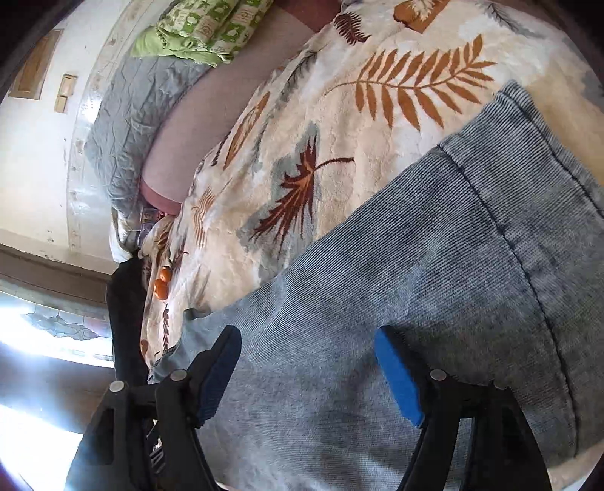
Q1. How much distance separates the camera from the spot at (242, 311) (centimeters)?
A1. Estimated at 20 centimeters.

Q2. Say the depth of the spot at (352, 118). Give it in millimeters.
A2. Somewhere near 171 millimeters.

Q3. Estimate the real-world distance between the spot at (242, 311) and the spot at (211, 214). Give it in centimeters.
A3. It comes to 15 centimeters.

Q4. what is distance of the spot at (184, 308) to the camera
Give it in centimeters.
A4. It's about 37 centimeters away.

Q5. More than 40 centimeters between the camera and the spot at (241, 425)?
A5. No.

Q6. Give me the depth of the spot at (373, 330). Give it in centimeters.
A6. 11 centimeters.

